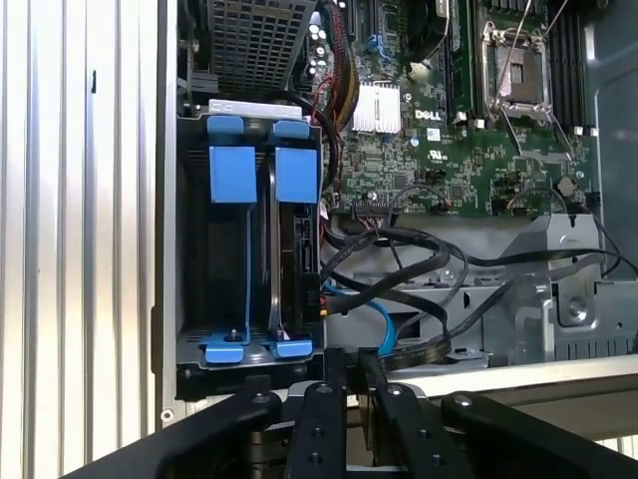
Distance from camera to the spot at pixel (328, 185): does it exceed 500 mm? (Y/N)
N
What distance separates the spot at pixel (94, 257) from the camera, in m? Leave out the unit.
0.304
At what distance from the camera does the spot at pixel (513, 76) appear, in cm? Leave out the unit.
38.9
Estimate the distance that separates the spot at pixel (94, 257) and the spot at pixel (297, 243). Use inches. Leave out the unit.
7.8
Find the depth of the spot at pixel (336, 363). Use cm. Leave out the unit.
14.9
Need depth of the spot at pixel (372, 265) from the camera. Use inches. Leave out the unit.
13.8
